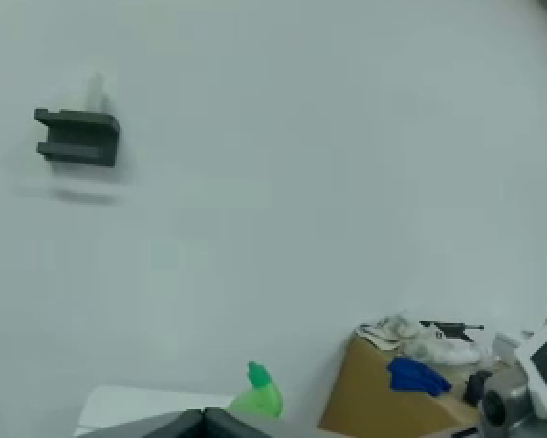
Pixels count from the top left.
In camera coordinates, the white wall at <324, 67> has a depth of 0.735 metres.
The range from the camera to the spot at pixel <184, 52> is 0.619 metres.
The z-distance from the camera to the spot at pixel <427, 404> is 0.553 metres.
The z-distance from the camera to the spot at pixel <46, 268> is 0.538 metres.
A string stretched from the white wall at <324, 67> to the spot at pixel <264, 238> would measure 0.462 metres.
